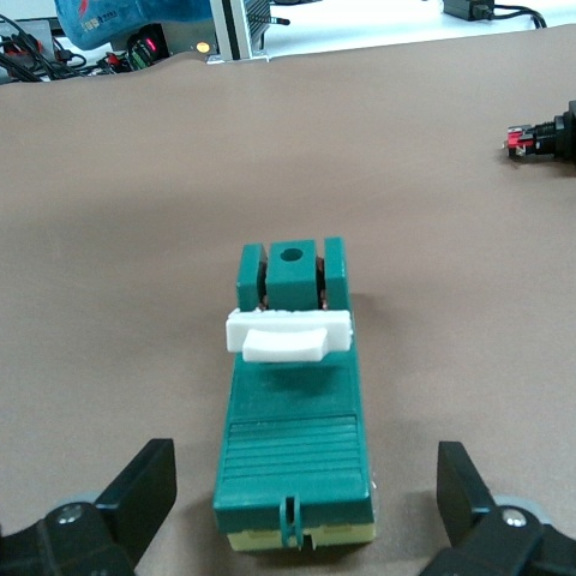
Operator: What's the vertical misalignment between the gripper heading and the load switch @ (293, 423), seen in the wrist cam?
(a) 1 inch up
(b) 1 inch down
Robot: (a)
